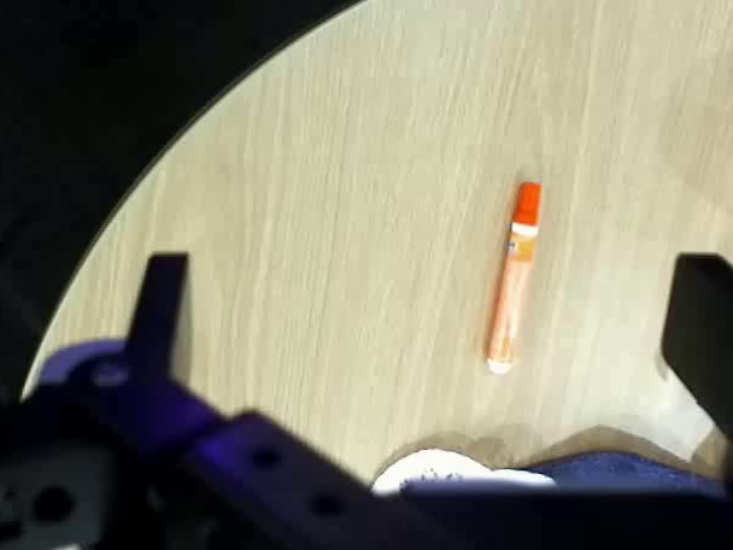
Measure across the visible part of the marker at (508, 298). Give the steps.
Actual span ≈ 13.3 cm
Opposite edges: (494, 373), (532, 181)
Span in pixels = √((532 − 494)² + (373 − 181)²) = 196 px
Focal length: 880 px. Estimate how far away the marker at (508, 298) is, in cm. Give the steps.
Depth = focal length × actual span ÷ span in pixels = 880 × 13.3 ÷ 196 = 59.7 cm
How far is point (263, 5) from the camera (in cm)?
126.8
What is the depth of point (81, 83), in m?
1.257
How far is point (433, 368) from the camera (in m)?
0.609
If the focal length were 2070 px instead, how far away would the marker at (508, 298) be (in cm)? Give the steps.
Depth = focal length × actual span ÷ span in pixels = 2070 × 13.3 ÷ 196 = 140.5 cm
